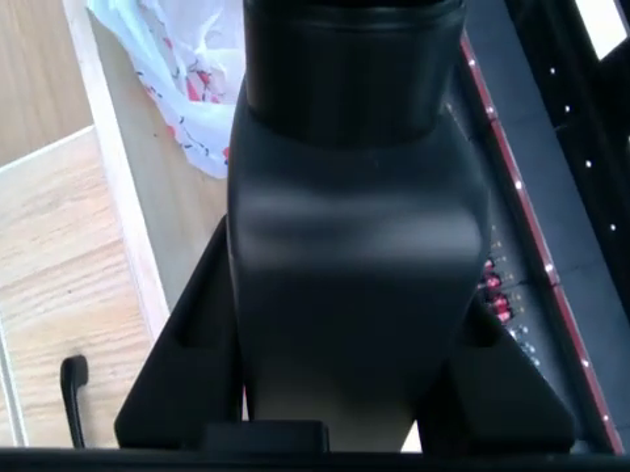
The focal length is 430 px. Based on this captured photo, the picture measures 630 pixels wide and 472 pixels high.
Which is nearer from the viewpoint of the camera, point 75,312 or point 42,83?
point 75,312

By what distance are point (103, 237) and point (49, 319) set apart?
75 millimetres

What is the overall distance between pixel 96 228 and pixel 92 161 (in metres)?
0.050

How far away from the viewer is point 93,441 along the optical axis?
0.973 feet

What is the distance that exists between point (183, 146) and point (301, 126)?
358mm

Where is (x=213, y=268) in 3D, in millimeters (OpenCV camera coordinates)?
(-24, 8, 100)

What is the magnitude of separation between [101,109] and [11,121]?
809mm

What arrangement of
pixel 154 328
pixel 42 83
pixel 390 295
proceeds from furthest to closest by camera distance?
pixel 42 83 → pixel 154 328 → pixel 390 295

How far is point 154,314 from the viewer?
0.289 metres

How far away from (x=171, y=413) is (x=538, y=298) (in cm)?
242.2

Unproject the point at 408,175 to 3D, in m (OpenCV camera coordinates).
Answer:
(0.013, -0.009, 0.061)

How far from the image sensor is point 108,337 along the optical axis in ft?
0.973

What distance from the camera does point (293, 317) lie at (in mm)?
67

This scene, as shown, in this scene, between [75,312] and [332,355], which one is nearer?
[332,355]

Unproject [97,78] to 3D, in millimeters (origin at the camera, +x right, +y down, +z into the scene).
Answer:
(-161, -117, 309)

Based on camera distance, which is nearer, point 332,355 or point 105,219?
point 332,355

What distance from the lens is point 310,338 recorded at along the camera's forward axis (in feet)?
0.231

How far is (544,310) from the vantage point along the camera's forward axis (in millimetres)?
2186

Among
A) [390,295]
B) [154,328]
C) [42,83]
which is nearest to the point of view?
[390,295]

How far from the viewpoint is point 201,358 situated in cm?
7.7

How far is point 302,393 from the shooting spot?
8.1 centimetres

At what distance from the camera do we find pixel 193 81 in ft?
1.566
